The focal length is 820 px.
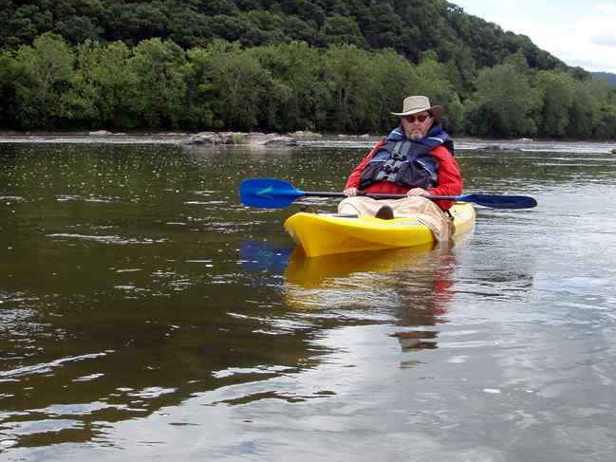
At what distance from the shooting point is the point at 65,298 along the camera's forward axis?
238 inches

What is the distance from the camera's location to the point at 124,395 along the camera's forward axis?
12.8ft

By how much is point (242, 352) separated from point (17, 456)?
5.70 feet

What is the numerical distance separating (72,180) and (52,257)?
1050cm

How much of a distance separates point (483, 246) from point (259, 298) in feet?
13.7

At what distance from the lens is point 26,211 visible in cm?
1168

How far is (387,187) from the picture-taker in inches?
387

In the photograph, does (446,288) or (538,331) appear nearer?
(538,331)

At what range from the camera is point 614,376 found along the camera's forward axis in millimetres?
4441

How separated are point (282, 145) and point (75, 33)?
4016 centimetres

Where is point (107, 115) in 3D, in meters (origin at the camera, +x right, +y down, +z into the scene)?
(-15.50, -8.96, 63.77)

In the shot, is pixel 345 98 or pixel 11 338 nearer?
pixel 11 338

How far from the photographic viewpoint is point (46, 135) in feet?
181

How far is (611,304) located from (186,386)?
374cm

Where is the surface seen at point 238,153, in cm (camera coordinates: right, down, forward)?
(-305, -343, 3627)

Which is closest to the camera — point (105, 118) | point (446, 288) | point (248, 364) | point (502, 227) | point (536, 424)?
point (536, 424)

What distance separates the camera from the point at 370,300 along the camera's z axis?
6344mm

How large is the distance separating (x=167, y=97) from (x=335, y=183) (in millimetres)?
49887

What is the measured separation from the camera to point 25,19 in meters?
73.5

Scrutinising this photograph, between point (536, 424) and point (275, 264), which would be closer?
point (536, 424)

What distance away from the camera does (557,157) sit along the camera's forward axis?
4204 cm

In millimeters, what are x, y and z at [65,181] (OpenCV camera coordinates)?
(-5171, -1051, 17535)

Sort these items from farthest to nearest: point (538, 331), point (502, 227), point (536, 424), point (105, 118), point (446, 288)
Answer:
point (105, 118) > point (502, 227) > point (446, 288) > point (538, 331) > point (536, 424)
